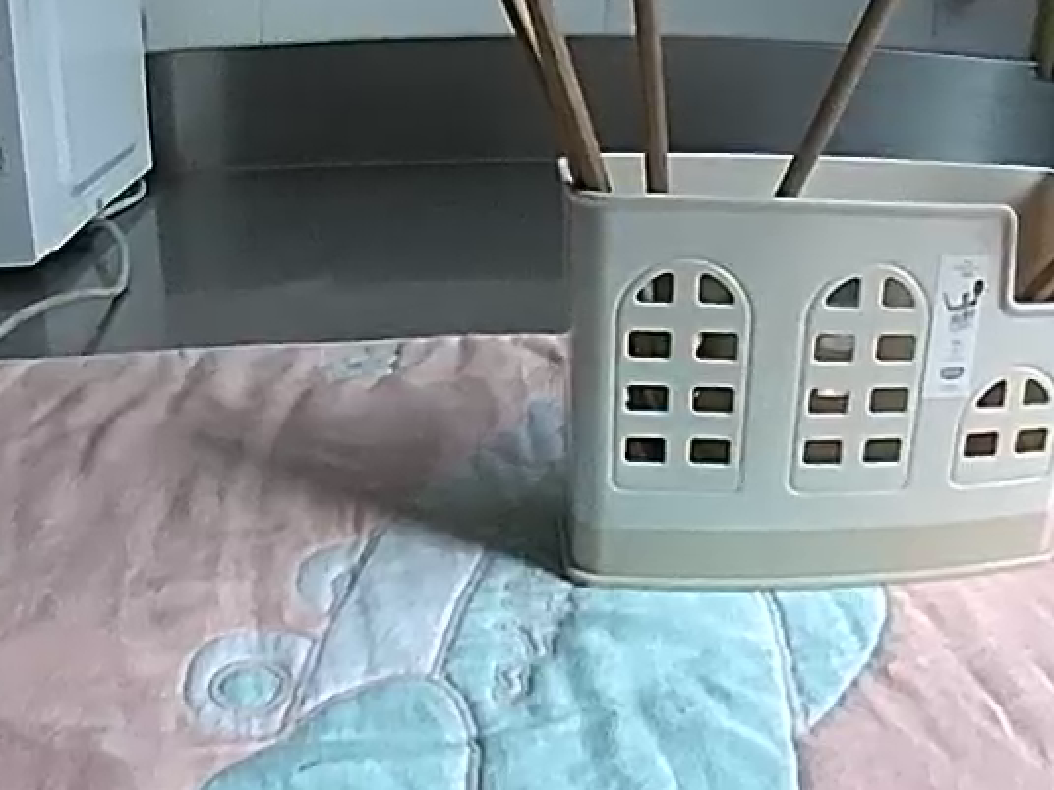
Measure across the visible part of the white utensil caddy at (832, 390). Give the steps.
Real span ~ 15.7 cm
Opposite edges: (832, 158), (832, 582)
Span in pixels = 582 - 158 = 424 px
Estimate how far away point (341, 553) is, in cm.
45.8
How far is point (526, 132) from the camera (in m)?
1.123
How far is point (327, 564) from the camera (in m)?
0.448
